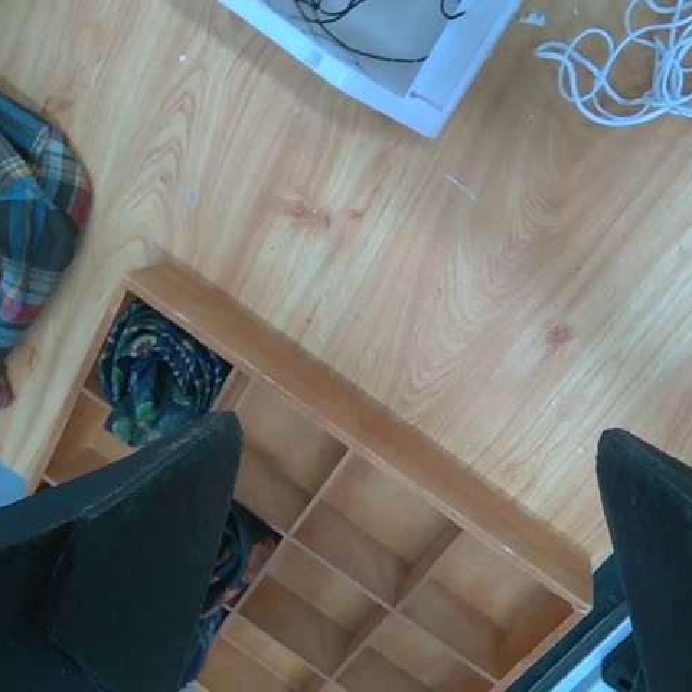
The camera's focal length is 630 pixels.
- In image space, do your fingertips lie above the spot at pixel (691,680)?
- yes
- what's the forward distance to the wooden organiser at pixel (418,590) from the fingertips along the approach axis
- 6.0 cm
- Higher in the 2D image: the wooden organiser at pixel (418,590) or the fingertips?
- the fingertips
